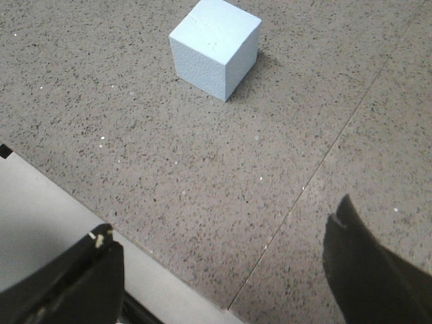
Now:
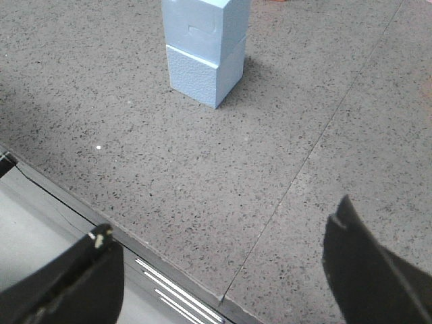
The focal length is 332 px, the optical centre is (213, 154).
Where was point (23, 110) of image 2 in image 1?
[22, 102]
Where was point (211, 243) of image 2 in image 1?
[216, 254]
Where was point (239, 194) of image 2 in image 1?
[246, 201]
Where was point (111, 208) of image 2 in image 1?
[115, 213]
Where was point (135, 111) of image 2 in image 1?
[138, 104]
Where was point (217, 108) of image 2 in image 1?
[227, 101]
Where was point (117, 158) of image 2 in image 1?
[120, 158]
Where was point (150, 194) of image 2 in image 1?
[154, 199]
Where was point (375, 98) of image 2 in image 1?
[405, 89]
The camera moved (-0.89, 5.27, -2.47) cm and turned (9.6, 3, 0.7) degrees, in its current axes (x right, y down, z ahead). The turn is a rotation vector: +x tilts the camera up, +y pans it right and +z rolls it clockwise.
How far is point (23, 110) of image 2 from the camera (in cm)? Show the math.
Match in image 1: (22, 102)
Lens distortion: small
With the camera's turn undone = (22, 102) rotated by (-9.6, -3, -0.7) degrees = (0, 160)
Shift in y = 160 − 110 = 50 px
Pixels from centre = 160 − 154 = 6 px
Depth = (focal length × move down − pixels from centre × move ahead) ÷ shift = (332 × 5.27 − 6 × (-2.47)) ÷ 50 = (1749.64 − (-14.82)) ÷ 50 = 1764.46 ÷ 50 = 35.3 cm
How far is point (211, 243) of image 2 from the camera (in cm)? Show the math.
Match in image 1: (216, 254)
Lens distortion: small
With the camera's turn undone = (216, 254) rotated by (-9.6, -3, -0.7) degrees = (200, 319)
Shift in y = 319 − 243 = 76 px
Pixels from centre = 319 − 154 = 165 px
Depth = (focal length × move down − pixels from centre × move ahead) ÷ shift = (332 × 5.27 − 165 × (-2.47)) ÷ 76 = (1749.64 − (-407.55)) ÷ 76 = 2157.19 ÷ 76 = 28.4 cm
